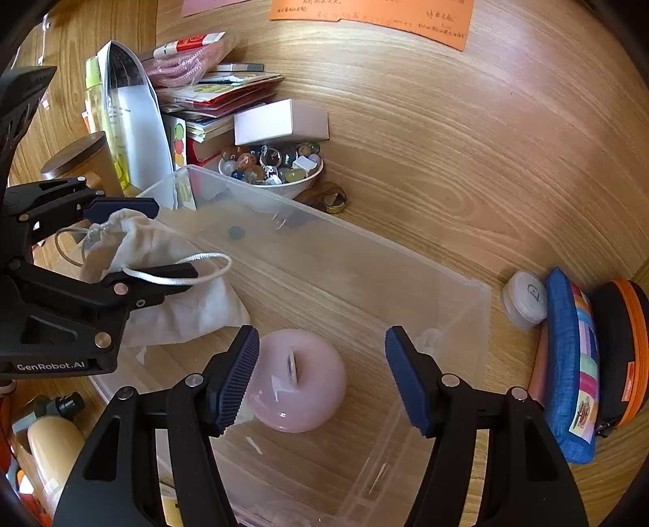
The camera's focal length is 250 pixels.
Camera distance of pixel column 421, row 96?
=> It's roughly 17.7 cm from the lens.
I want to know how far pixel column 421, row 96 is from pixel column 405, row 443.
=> Best guess: 28.6 cm.
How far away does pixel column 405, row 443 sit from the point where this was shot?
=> It's roughly 13.6 cm from the lens.
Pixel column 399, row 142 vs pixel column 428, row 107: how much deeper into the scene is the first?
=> My estimate is 3.9 cm.
